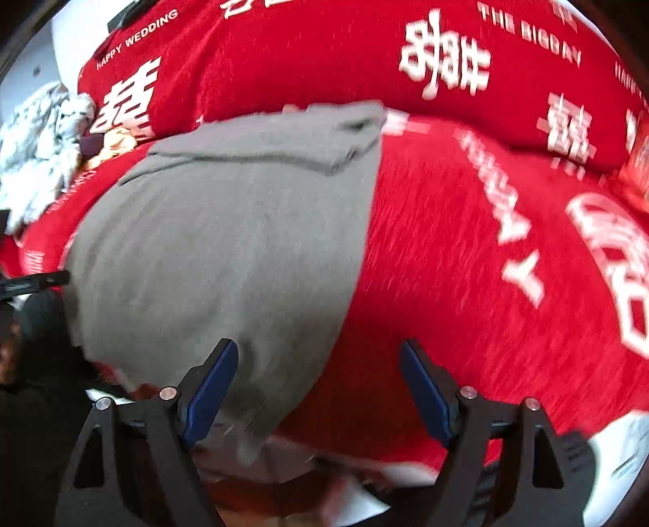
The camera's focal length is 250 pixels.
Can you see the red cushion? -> Yes
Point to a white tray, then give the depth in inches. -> I can't spot any white tray.
